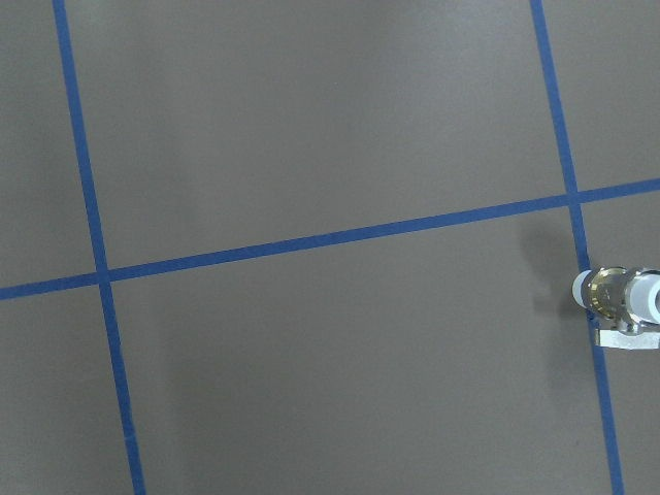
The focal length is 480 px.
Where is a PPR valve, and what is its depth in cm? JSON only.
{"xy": [622, 296], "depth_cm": 33.2}
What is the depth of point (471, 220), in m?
0.400
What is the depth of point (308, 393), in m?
0.402
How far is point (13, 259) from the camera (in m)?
0.401
